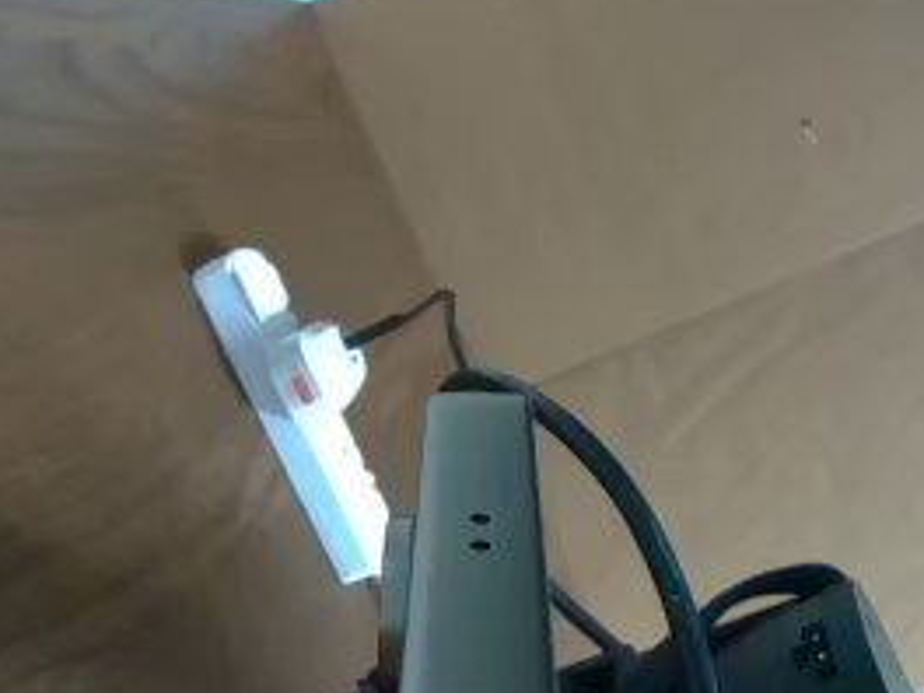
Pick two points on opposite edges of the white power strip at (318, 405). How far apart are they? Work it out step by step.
True size ≈ 5.9 cm
Edge pixels: (268, 432), (358, 385)
Size in pixels = √((358 − 268)² + (432 − 385)²) = 102 px
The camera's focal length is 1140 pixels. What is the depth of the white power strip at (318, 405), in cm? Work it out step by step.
Distance from the camera = focal length × true size / size in pixels = 1140 × 5.9 / 102 = 65.9 cm
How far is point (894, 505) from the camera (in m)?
1.023
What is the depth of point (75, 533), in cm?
48.1
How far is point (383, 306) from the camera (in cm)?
93.9
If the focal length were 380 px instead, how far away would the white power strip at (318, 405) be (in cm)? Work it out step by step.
Distance from the camera = focal length × true size / size in pixels = 380 × 5.9 / 102 = 22.0 cm
